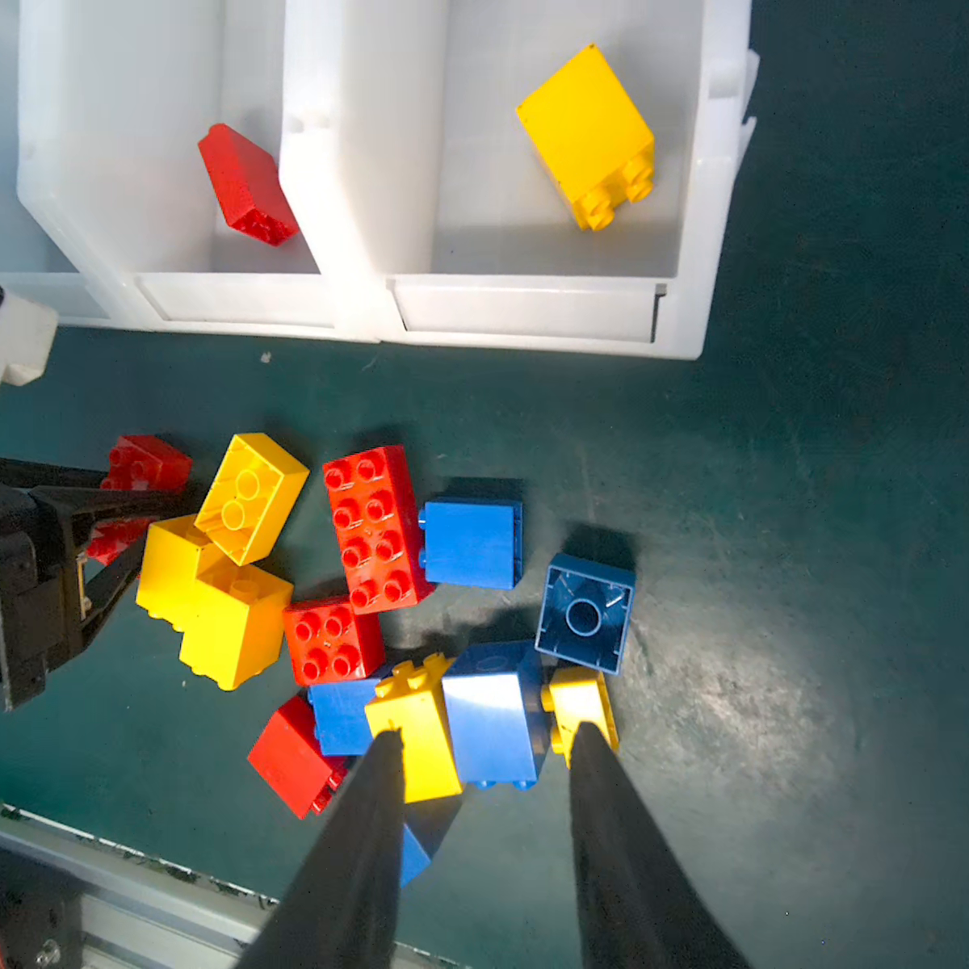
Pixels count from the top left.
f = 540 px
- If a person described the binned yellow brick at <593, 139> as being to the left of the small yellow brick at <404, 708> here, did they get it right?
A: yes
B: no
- B
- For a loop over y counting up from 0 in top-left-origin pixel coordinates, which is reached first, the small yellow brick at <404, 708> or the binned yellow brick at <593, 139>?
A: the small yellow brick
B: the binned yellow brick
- B
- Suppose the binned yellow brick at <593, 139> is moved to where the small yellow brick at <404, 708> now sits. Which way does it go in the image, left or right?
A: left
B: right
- A
